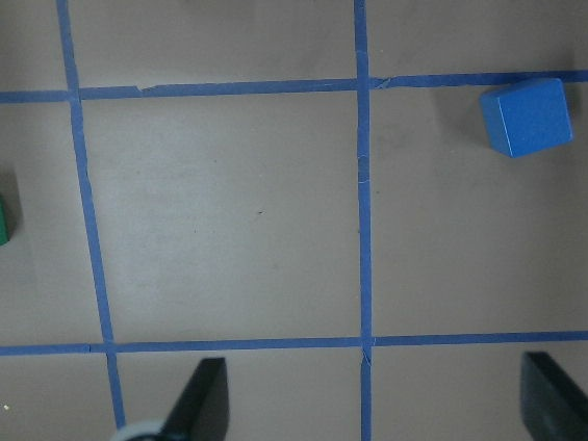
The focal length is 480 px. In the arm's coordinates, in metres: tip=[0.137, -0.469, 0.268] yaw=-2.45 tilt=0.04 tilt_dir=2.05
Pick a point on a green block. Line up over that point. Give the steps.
Green block: pixel (3, 223)
Where the gripper would land: (352, 209)
Error right in the image ≈ -0.311 m
Error up in the image ≈ -0.006 m
Image right, in the arm's axes = (cos(yaw), sin(yaw)) = (cos(-2.45), sin(-2.45)) = (-0.770, -0.638)
Image up, in the arm's axes = (-sin(yaw), cos(yaw)) = (0.638, -0.770)
Move = error right × image right + error up × image up = -0.311 × (-0.770, -0.638) + (-0.006) × (0.638, -0.770) = (0.236, 0.203) m
New position = tip + move = (0.137, -0.469) + (0.236, 0.203) = (0.373, -0.266) m
Distance to move = √(0.236² + 0.203²) = 0.311 m
Lined up before moving (within 0.02 m)? 0.311 ≥ 0.02, so no
